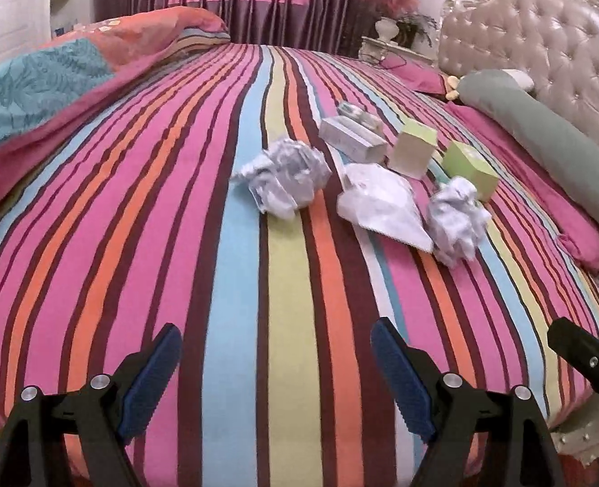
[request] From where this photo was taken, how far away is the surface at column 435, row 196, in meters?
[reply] 0.222 meters
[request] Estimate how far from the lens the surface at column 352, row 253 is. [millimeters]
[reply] 224 millimeters
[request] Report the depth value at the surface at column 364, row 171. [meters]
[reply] 0.250 meters
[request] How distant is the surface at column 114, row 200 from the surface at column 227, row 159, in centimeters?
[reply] 12.9 centimeters
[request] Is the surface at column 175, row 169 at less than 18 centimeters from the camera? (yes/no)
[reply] no
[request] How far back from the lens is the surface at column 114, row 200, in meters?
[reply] 0.221 meters
